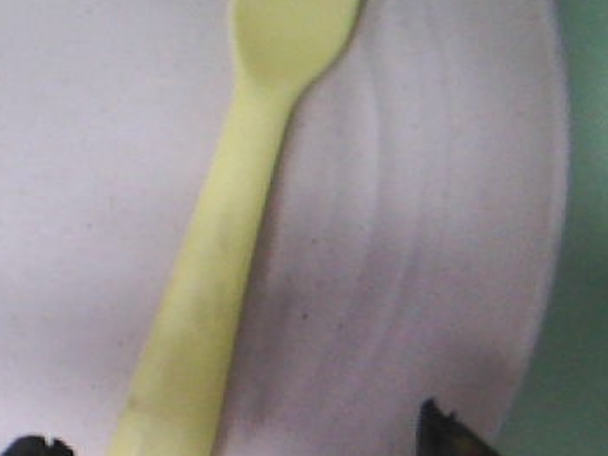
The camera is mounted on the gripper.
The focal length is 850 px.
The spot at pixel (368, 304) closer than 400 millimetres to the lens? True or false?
true
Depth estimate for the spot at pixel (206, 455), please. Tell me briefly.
From the lens, the spot at pixel (206, 455) is about 180 millimetres away.
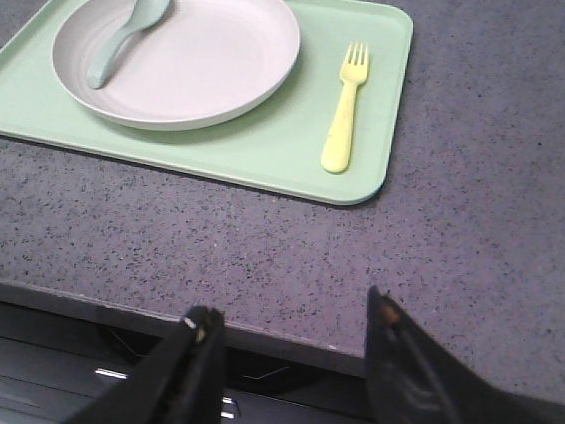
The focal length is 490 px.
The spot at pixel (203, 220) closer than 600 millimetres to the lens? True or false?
true
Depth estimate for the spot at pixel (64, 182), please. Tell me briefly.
From the lens, the spot at pixel (64, 182) is about 394 millimetres away.
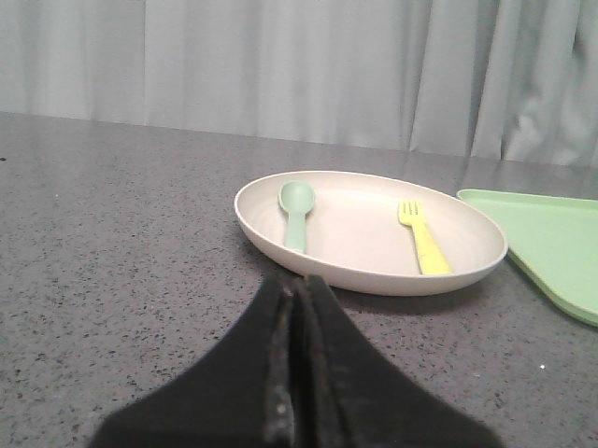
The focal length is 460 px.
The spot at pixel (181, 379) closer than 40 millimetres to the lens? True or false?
false
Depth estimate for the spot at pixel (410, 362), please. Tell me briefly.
From the lens, the spot at pixel (410, 362) is about 256 millimetres away.
